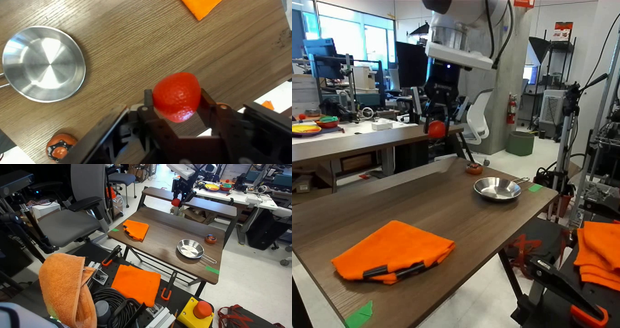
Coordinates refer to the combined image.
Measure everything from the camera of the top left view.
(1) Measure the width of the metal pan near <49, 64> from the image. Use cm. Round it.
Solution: I'd put it at 14 centimetres.
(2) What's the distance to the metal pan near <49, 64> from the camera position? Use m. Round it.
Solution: The camera is 0.32 metres from the metal pan near <49, 64>.
